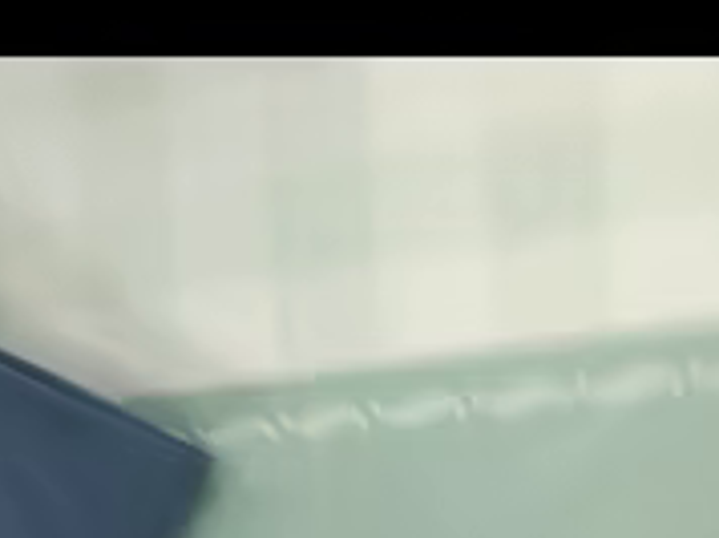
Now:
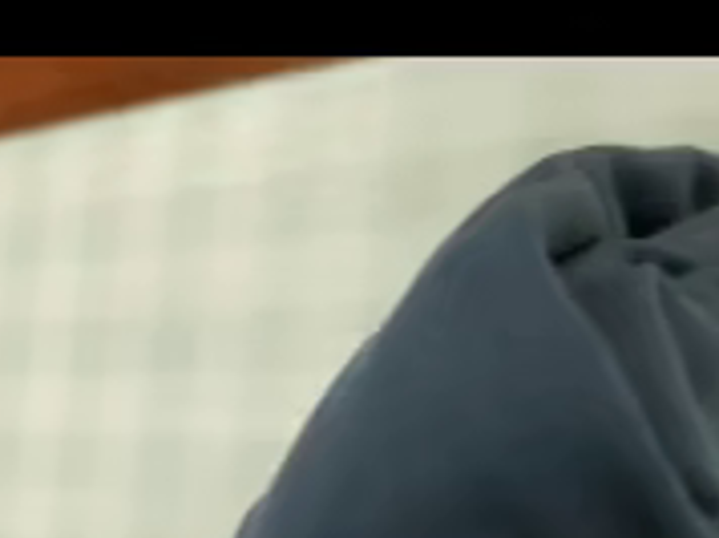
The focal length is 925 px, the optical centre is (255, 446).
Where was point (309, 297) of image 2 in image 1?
out of view
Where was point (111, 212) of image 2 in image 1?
out of view
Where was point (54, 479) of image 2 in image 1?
out of view
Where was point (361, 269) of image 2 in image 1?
out of view
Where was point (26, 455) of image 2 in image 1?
out of view
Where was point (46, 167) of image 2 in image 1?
out of view
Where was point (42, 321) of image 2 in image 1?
out of view
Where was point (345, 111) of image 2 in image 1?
out of view
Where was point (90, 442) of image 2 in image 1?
out of view
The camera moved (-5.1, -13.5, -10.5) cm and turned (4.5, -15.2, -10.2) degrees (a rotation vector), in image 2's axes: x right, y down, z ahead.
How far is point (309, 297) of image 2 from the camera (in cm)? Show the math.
In image 1: out of view, so can't triangulate
Depth ≈ 55.3 cm
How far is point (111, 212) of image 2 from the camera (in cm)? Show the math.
In image 1: out of view, so can't triangulate
Depth ≈ 65.4 cm
